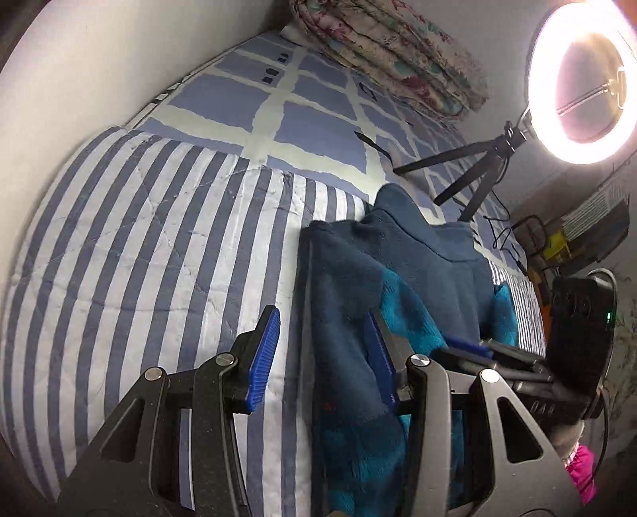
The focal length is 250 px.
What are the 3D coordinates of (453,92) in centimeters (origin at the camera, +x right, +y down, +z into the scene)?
(47.3, -56.2, 62.9)

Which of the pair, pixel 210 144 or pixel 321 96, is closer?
pixel 210 144

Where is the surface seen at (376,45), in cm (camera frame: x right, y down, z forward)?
(17.8, -63.2, 53.4)

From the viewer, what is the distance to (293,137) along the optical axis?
0.917 ft

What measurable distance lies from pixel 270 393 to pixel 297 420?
26mm

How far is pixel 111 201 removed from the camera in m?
0.124

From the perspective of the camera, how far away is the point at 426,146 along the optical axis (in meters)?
0.532

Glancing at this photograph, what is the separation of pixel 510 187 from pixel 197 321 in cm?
280.3

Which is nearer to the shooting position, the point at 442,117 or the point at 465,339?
the point at 465,339

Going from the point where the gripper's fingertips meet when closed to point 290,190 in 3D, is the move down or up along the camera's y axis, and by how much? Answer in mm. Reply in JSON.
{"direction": "up", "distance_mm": 88}

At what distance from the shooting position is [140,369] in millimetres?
100

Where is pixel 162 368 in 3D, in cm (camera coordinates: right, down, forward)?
(-5.5, 4.1, 6.7)

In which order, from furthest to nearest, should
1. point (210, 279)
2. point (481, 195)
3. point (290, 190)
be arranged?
point (481, 195), point (290, 190), point (210, 279)

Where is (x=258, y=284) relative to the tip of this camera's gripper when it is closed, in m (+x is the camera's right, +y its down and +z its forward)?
(-0.040, -0.014, 0.029)

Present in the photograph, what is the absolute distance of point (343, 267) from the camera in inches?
6.69

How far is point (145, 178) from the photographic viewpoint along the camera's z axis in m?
0.146

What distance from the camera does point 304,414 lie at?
129mm

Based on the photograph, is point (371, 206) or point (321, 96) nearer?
point (371, 206)

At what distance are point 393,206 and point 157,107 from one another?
29.4 cm

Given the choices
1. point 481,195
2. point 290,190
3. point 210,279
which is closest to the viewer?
point 210,279

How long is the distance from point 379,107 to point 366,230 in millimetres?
462

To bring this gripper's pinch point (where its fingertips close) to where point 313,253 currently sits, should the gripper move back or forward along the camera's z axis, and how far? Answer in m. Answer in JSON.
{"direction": "forward", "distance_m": 0.045}

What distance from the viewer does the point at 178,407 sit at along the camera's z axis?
6.1 centimetres

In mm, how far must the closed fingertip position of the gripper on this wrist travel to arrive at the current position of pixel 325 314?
20

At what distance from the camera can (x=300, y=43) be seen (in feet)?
1.813

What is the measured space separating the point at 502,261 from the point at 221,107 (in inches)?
25.97

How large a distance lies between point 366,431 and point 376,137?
0.424m
